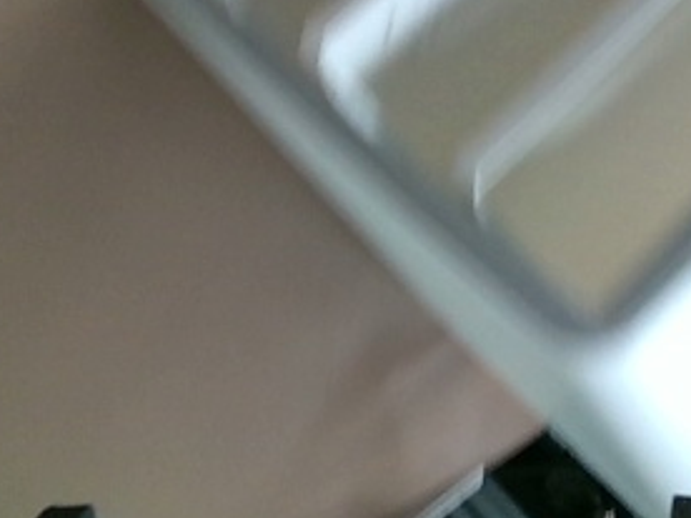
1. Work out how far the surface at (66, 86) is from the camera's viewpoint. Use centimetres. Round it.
43 cm
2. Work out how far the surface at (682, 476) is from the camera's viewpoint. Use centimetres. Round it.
27 cm
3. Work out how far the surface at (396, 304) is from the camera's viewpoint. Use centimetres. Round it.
65 cm
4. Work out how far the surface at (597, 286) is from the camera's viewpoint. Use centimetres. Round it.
22 cm
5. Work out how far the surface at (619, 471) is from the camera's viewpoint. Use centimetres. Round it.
30 cm
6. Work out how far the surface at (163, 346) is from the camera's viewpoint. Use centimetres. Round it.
55 cm
